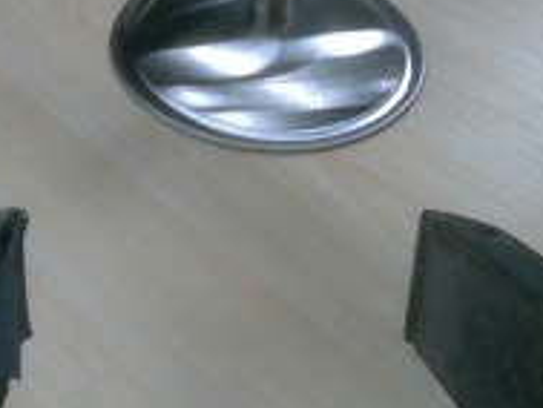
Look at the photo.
Please report the distance between the lens and pixel (334, 96).
28.4 cm
Camera-to-pixel (446, 99) range?
29.9 cm
Estimate the camera's range to pixel (518, 170).
27.5 cm
Depth to pixel (314, 308), please.
22.0 cm
Given pixel (400, 366) and pixel (340, 35), return the one closer to the camera.
pixel (400, 366)
How far off is pixel (377, 285) from whoever took this picture?
22.9 cm
